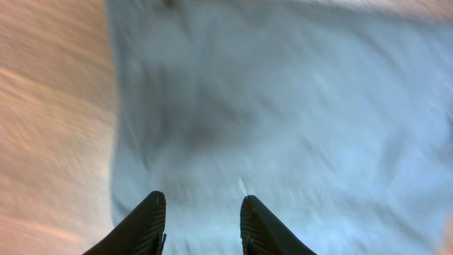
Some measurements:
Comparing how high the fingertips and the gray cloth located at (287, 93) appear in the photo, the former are lower.
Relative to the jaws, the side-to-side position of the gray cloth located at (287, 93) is 2.8 inches right.
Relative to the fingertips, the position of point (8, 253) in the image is lower.
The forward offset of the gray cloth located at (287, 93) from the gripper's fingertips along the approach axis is 5.1 inches.
